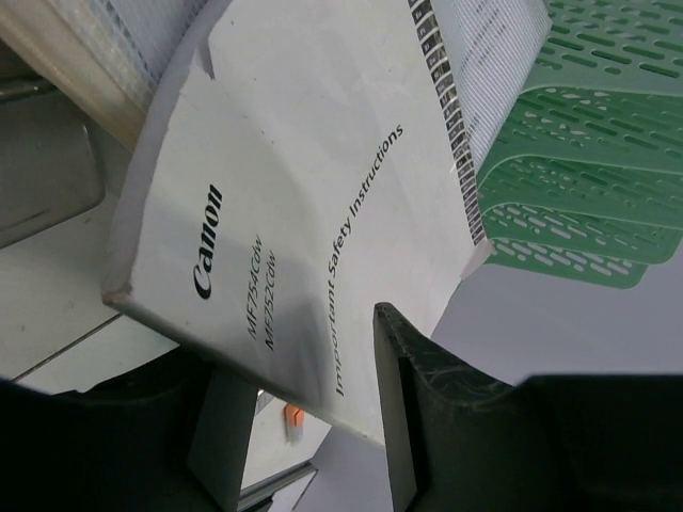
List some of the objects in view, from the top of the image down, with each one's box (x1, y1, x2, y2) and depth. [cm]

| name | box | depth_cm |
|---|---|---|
| green plastic basket | [527, 0, 683, 95] | 30.0 |
| green plastic basket | [479, 86, 683, 177] | 34.8 |
| green plastic basket | [479, 157, 683, 228] | 41.6 |
| green plastic basket | [483, 204, 683, 265] | 46.9 |
| green plastic basket | [488, 239, 648, 289] | 56.0 |

